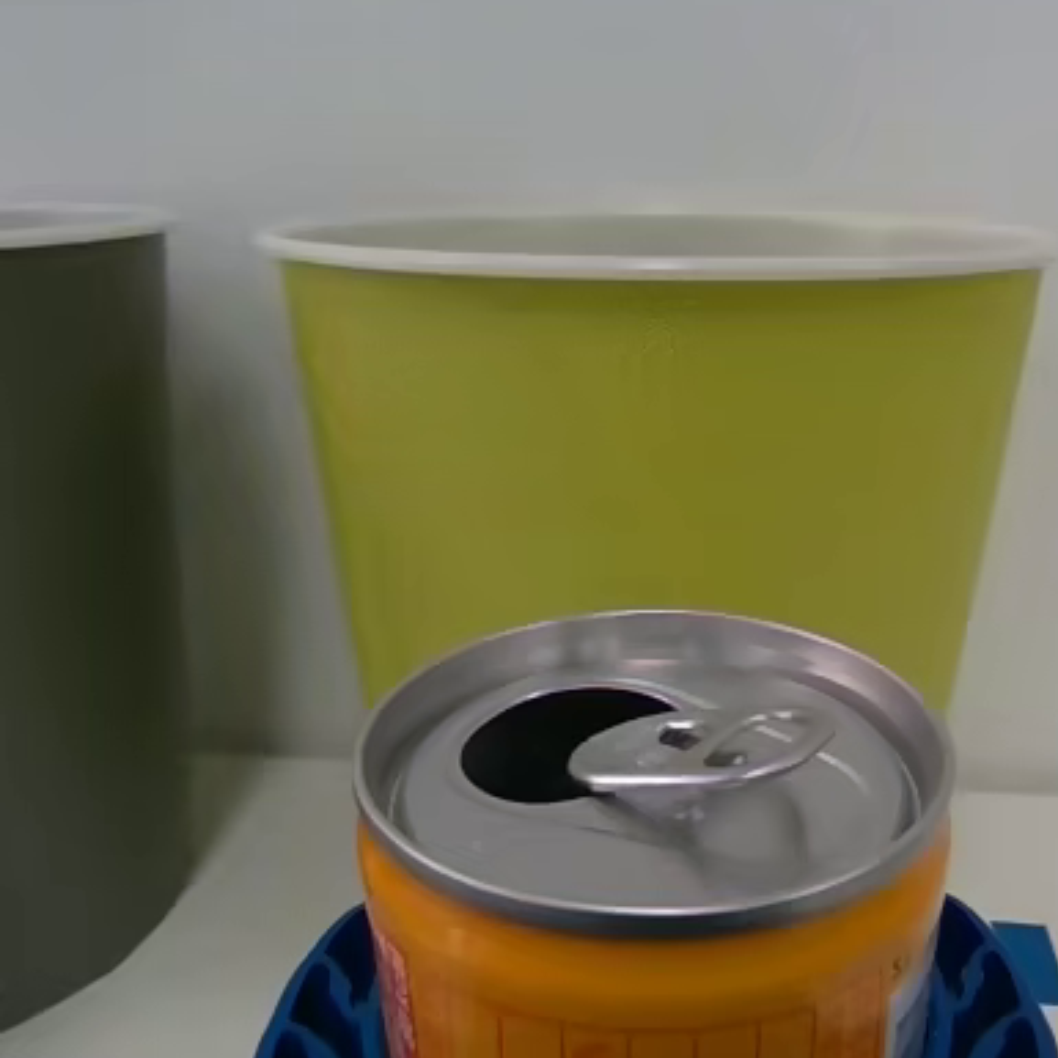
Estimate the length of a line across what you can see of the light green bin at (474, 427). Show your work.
Physical span ≈ 15.8 cm
Edges: (319, 453), (998, 463)
Span in the image = √((998 − 319)² + (463 − 453)²) = 679 px
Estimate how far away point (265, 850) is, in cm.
39.6
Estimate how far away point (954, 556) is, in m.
0.253
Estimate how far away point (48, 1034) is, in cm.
31.1
